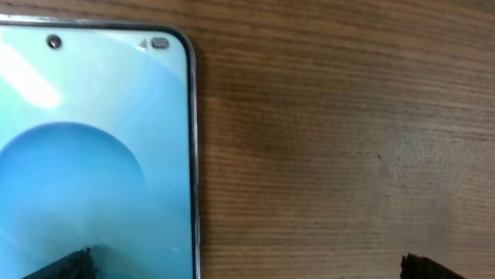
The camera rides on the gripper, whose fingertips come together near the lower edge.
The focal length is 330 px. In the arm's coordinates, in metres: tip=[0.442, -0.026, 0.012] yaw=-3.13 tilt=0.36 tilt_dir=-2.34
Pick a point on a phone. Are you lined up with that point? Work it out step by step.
Phone: pixel (62, 121)
Where the gripper would land: (234, 235)
Offset right in the picture ≈ -0.049 m
Offset up in the picture ≈ 0.043 m
Picture right, in the arm's axes = (cos(yaw), sin(yaw)) = (cos(-3.13), sin(-3.13)) = (-1.000, -0.012)
Picture up, in the arm's axes = (-sin(yaw), cos(yaw)) = (0.012, -1.000)
Move = offset right × picture right + offset up × picture up = -0.049 × (-1.000, -0.012) + 0.043 × (0.012, -1.000) = (0.050, -0.042) m
Goal = tip + move = (0.442, -0.026) + (0.050, -0.042) = (0.492, -0.068) m
Distance to move = √(0.050² + (-0.042)²) = 0.065 m
Lined up (within 0.02 m)? 0.065 ≥ 0.02, so no
